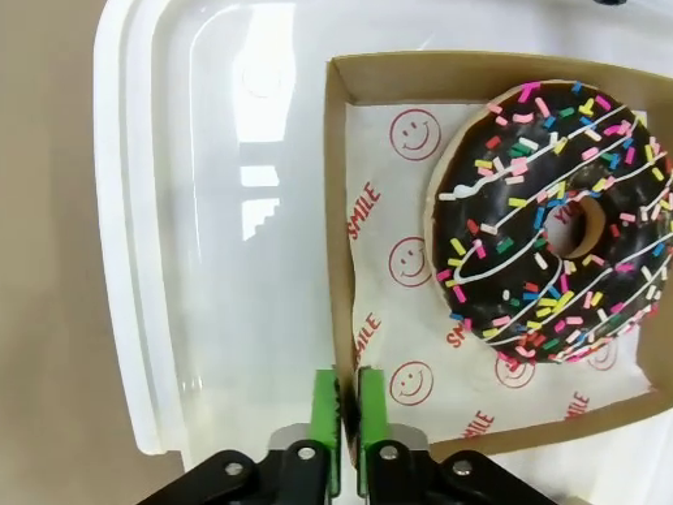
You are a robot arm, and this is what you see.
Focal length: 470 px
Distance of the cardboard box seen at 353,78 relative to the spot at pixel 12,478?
About 0.231 m.

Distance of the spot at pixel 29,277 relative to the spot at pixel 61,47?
About 0.087 m.

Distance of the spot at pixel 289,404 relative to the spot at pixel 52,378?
About 0.098 m.

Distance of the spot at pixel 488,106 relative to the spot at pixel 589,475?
About 0.178 m.

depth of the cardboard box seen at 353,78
About 0.130 m.

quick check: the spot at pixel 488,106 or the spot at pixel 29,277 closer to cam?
The spot at pixel 488,106.

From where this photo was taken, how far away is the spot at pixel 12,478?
About 0.171 m.

